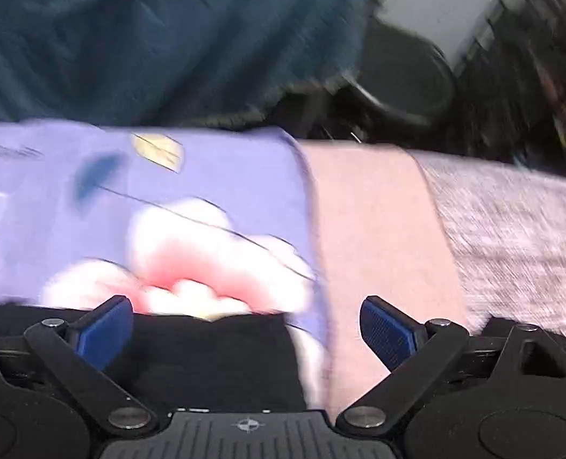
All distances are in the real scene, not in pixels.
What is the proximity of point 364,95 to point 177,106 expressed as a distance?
0.357 meters

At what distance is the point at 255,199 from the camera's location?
0.264 m

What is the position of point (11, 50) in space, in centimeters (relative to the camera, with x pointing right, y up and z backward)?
(-48.3, 32.2, -55.6)

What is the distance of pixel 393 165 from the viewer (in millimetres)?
304

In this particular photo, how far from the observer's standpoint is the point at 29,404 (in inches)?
2.09

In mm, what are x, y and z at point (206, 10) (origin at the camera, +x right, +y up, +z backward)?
(-103, 310, -508)

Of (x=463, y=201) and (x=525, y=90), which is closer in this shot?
(x=463, y=201)

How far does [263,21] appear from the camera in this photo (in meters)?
0.558

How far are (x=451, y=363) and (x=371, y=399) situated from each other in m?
0.023

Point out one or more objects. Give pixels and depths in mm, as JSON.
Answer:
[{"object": "pinkish-grey cover", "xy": [530, 242], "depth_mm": 286}]

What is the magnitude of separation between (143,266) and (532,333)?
0.659 ft

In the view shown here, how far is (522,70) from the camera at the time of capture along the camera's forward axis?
0.718 metres

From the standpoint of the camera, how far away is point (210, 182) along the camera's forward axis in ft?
0.866

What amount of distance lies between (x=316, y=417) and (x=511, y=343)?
0.053 metres

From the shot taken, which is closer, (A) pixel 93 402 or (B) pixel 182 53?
(A) pixel 93 402

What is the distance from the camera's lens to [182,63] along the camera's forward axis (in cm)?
58.9

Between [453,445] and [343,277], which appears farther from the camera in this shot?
[343,277]

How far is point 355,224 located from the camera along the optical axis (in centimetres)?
26.9
